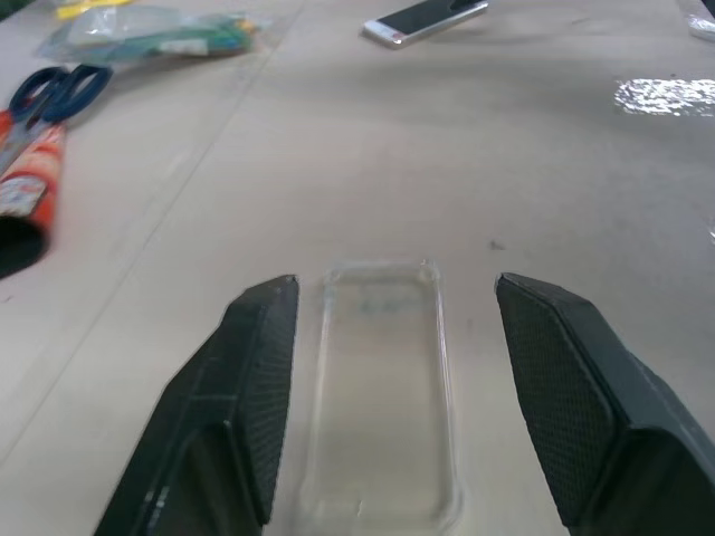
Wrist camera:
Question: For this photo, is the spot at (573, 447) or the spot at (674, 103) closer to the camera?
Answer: spot at (573, 447)

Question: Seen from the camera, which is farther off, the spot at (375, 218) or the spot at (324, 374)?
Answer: spot at (375, 218)

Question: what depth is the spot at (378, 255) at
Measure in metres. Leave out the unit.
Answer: 0.226

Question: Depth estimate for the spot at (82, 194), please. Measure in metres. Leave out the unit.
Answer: 0.290

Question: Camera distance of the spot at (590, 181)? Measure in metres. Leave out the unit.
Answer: 0.243

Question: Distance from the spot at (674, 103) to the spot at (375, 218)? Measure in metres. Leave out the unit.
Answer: 0.215

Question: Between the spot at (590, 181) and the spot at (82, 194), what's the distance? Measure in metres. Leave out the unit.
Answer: 0.316

